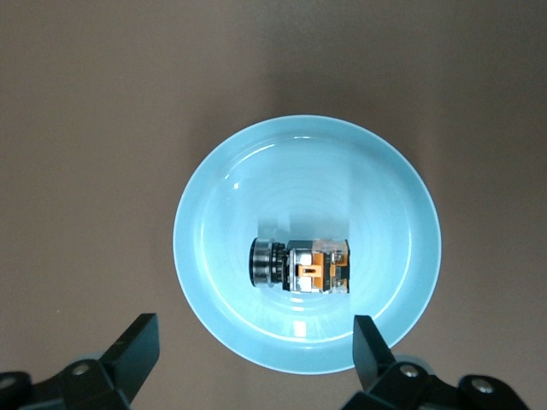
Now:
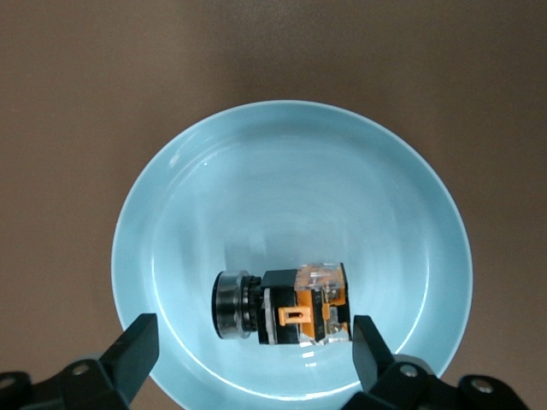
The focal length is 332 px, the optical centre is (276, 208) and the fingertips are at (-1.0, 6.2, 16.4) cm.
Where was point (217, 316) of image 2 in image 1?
[253, 268]
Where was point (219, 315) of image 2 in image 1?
[254, 268]
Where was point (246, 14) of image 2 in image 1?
[292, 47]
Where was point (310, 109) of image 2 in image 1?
[332, 123]
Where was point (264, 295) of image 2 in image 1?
[290, 254]
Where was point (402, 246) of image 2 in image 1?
[392, 228]
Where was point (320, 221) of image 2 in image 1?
[331, 206]
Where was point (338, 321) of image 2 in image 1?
[340, 277]
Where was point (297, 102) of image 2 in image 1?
[323, 118]
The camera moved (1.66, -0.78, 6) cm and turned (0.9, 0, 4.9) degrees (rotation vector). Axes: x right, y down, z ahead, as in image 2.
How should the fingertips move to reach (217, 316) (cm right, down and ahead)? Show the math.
Match in image 1: (253, 268)
Lens distortion: small
With the camera's turn undone = (253, 268) rotated by (-0.9, 0, -4.9) degrees = (258, 275)
Shift in x = 258 − 217 = 41 px
Pixels from centre = 258 − 276 = -18 px
Depth = (focal length × move right − pixels from centre × move ahead) ÷ shift = (332 × 1.66 − (-18) × 6) ÷ 41 = (551.12 − (-108)) ÷ 41 = 659.12 ÷ 41 = 16.1 cm
Right of the camera = (x − centre x) × depth ÷ focal length = (217 − 276) × 16.1 ÷ 332 = -2.9 cm
Down from the camera = (y − centre y) × depth ÷ focal length = (316 − 208) × 16.1 ÷ 332 = 5.2 cm
Offset = (right, down, depth) − fingertips = (-2.9, 5.2, 16.1) − (-1.0, 6.2, 16.4) = (-1.9, -1.0, -0.3) cm
Between the fingers? maybe
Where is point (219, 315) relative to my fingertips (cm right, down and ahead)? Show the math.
Match in image 1: (254, 268)
Lens distortion: small
With the camera's turn undone = (254, 268) rotated by (-0.9, 0, -4.9) degrees = (259, 275)
Shift in x = 259 − 219 = 40 px
Pixels from centre = 259 − 276 = -17 px
Depth = (focal length × move right − pixels from centre × move ahead) ÷ shift = (332 × 1.66 − (-17) × 6) ÷ 40 = (551.12 − (-102)) ÷ 40 = 653.12 ÷ 40 = 16.3 cm
Right of the camera = (x − centre x) × depth ÷ focal length = (219 − 276) × 16.3 ÷ 332 = -2.8 cm
Down from the camera = (y − centre y) × depth ÷ focal length = (315 − 208) × 16.3 ÷ 332 = 5.3 cm
Offset = (right, down, depth) − fingertips = (-2.8, 5.3, 16.3) − (-1.0, 6.2, 16.4) = (-1.8, -0.9, -0.1) cm
Between the fingers? yes
